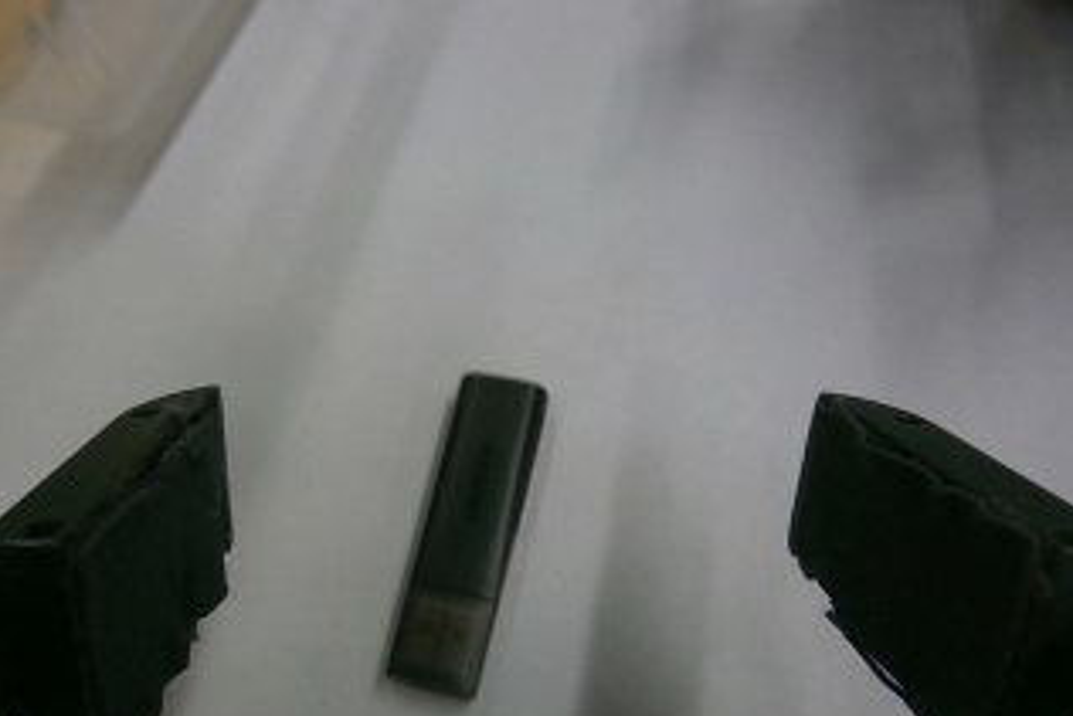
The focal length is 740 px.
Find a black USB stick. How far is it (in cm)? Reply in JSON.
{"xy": [473, 524], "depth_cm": 13.5}
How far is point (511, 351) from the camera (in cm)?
16.3
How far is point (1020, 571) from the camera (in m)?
0.065
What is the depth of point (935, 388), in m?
0.153
